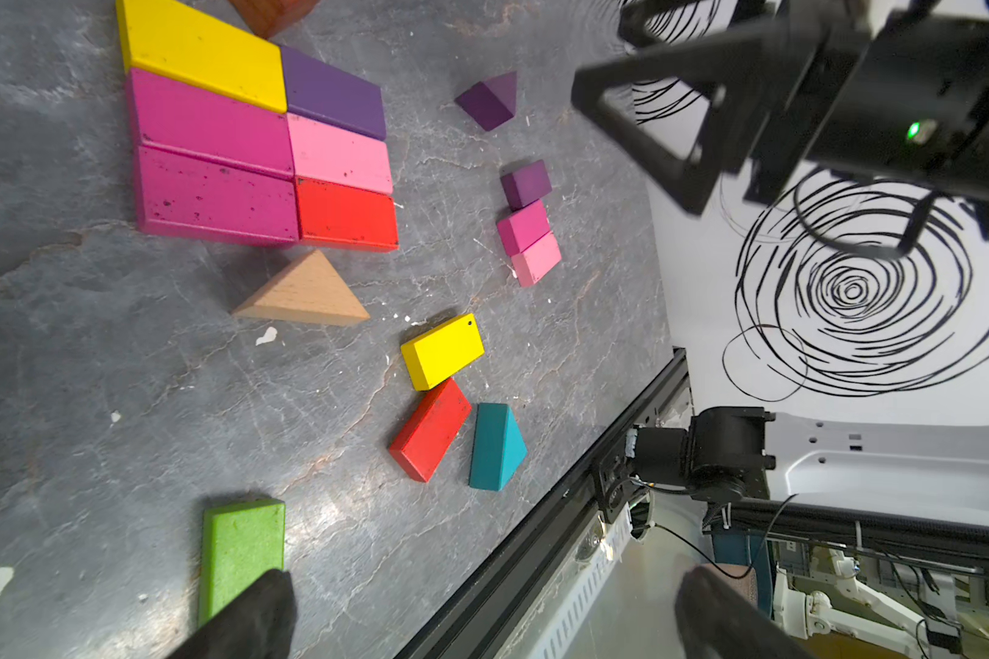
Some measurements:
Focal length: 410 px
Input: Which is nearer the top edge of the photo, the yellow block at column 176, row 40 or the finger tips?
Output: the yellow block at column 176, row 40
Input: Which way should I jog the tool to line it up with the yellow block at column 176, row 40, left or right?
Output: left
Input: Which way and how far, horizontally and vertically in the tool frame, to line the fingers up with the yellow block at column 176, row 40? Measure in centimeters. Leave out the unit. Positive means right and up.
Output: [-12.6, 12.0]
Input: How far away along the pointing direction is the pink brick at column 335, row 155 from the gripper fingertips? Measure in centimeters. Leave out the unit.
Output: 18.0
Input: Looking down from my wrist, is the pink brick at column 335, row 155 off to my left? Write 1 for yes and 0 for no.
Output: 1
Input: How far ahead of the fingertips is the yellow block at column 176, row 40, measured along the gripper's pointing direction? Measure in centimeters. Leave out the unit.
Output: 14.3
